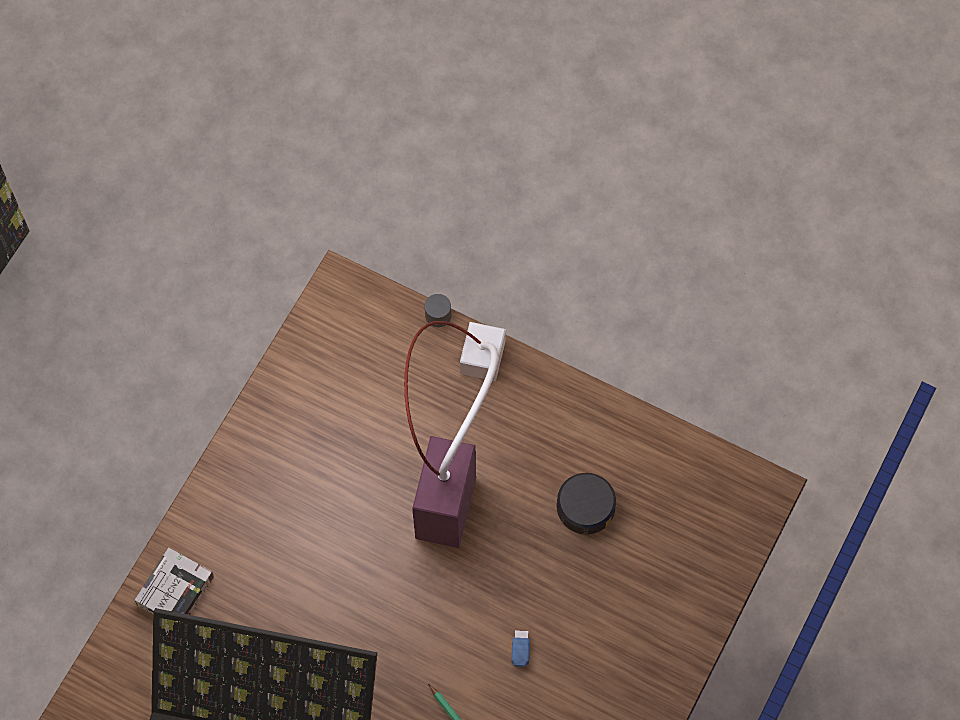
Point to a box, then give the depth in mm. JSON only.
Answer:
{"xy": [174, 584], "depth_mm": 3055}

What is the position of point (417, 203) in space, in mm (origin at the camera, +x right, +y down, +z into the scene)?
(-123, -307, 4225)

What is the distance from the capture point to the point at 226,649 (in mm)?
2905

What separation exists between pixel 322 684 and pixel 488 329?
0.60 m

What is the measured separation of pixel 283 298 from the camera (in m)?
4.14

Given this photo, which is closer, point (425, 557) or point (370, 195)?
point (425, 557)

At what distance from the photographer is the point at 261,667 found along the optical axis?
114.66 inches

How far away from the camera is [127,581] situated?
3085mm

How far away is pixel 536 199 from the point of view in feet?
13.87

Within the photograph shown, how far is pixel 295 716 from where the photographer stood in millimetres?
2953

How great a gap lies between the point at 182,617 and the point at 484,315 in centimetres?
137.7

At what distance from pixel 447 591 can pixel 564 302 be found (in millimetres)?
1169

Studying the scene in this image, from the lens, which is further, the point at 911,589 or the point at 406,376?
the point at 911,589

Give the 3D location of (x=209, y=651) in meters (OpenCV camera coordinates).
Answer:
(-0.366, 0.394, 2.913)

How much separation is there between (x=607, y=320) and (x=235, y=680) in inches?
55.82

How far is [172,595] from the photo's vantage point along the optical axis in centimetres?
304.9

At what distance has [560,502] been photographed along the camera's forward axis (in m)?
3.09

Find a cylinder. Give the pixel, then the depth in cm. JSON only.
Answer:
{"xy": [437, 309], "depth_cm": 321.1}

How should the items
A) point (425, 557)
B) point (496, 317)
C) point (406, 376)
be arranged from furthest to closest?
point (496, 317) → point (425, 557) → point (406, 376)
